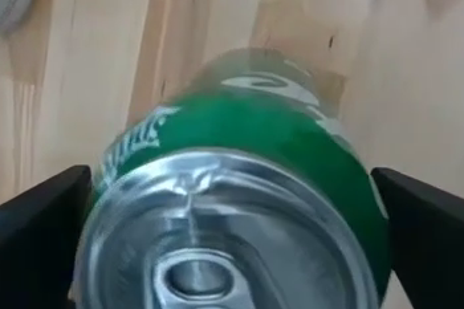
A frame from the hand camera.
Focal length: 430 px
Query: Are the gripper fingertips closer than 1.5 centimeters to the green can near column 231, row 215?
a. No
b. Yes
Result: a
